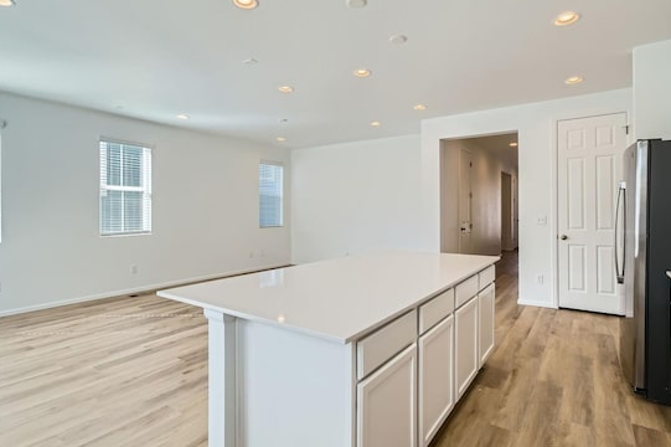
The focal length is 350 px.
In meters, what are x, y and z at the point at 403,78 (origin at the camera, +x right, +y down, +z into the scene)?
(0.72, -1.51, 3.64)

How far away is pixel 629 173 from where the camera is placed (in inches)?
95.1

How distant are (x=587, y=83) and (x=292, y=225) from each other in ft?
20.2

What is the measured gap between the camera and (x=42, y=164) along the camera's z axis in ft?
15.2

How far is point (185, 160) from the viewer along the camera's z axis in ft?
20.3

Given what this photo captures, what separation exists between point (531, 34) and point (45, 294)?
6095mm

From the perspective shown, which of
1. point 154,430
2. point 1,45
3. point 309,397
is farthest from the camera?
point 1,45

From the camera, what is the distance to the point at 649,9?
231 cm

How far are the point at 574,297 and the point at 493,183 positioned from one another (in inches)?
172

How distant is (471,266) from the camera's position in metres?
2.46

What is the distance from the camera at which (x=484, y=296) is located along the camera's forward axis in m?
2.61

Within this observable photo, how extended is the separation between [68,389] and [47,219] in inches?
118

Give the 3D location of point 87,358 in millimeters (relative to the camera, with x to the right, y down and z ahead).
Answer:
(-2118, 1149, 3156)

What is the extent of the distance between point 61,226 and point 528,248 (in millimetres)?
6145

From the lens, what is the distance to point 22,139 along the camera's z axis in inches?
176

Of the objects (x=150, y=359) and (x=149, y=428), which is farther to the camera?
(x=150, y=359)

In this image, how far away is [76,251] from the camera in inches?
195

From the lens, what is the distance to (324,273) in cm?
226

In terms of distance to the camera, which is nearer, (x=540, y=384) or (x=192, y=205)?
(x=540, y=384)

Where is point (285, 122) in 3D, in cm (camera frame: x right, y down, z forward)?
(-78, -161, 563)

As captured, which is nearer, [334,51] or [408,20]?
[408,20]

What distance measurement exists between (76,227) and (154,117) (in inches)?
73.7

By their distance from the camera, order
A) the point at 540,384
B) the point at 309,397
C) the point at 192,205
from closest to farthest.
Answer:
the point at 309,397
the point at 540,384
the point at 192,205
